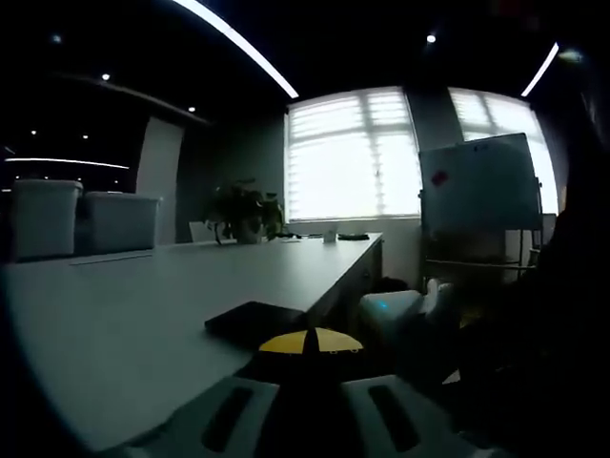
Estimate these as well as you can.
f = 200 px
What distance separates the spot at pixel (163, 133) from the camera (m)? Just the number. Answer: 2.224
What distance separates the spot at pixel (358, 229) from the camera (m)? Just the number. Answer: 2.066
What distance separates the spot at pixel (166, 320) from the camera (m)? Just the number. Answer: 0.115
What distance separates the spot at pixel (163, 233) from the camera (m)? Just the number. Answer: 2.426
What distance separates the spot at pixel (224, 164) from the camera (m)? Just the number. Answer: 2.672
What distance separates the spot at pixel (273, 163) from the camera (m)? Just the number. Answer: 2.356
